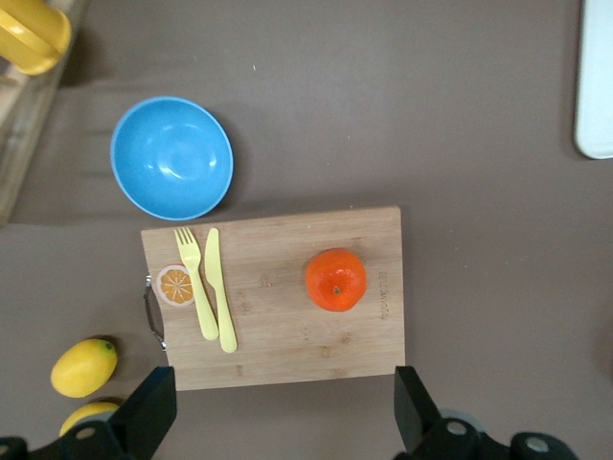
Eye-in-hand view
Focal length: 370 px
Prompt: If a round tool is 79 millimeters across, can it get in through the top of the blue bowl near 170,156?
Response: Yes.

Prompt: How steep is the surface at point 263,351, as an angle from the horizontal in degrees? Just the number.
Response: 1

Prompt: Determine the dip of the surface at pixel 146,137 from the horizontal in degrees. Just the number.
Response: 44

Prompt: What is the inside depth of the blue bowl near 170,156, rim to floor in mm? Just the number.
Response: 41

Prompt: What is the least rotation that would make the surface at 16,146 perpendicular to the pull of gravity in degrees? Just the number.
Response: 7

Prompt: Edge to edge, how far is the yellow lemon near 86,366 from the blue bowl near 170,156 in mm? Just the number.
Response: 197

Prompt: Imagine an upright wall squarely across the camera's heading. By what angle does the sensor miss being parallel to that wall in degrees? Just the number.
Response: 77

